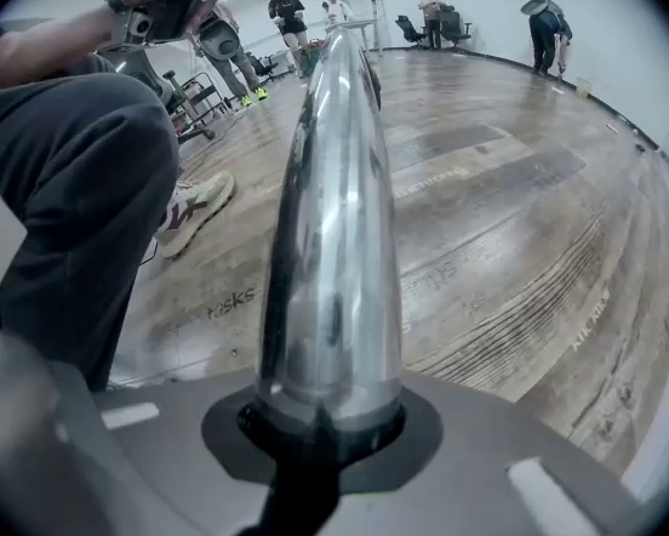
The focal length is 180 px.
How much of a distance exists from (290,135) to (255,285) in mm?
590

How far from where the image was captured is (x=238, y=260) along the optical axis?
319mm

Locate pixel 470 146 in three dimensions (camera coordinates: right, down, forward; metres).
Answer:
(0.322, -0.287, 0.332)

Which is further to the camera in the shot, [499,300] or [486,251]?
[486,251]

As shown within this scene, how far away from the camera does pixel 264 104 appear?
115.7 cm

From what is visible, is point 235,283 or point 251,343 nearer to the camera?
point 251,343

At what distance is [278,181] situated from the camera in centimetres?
41.9

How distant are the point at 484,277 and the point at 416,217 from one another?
0.130 m

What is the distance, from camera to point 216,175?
42.6 centimetres

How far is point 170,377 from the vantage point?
23.1 cm

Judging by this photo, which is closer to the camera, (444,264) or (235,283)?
(444,264)

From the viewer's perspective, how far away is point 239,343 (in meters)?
0.237

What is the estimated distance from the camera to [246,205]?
0.403 meters

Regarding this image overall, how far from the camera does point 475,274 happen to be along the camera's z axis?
202 millimetres

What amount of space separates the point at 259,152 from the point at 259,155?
0.116ft

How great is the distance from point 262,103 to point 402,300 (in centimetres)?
192.4

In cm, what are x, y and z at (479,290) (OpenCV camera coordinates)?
(17.6, 2.7, 19.1)
